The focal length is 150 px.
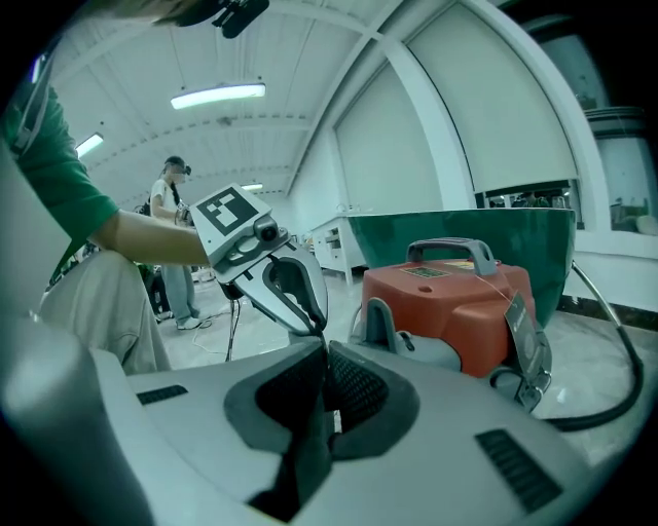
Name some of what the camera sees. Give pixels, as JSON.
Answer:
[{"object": "dark strip", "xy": [305, 441]}, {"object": "red lid", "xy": [452, 292]}]

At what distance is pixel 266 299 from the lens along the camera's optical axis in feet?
0.487

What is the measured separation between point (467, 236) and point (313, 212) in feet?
10.896

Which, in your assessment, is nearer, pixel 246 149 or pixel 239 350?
pixel 239 350

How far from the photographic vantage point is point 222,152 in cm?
243.0

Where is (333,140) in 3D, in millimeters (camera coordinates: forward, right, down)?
(2188, 54, -2108)

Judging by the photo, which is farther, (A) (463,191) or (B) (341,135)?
(B) (341,135)

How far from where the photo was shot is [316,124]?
215.7 centimetres

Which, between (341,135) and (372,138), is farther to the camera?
(341,135)

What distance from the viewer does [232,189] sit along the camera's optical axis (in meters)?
0.162

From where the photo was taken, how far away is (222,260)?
0.511ft

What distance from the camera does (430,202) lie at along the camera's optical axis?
3.861 feet

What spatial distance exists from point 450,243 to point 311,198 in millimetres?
3620

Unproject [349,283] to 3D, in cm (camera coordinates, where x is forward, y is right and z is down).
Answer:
(164.0, 19.8, 18.0)

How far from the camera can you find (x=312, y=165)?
2.973 metres

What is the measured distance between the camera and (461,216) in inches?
16.27

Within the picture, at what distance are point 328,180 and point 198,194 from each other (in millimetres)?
3946

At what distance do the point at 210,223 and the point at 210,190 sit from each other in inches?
203.24
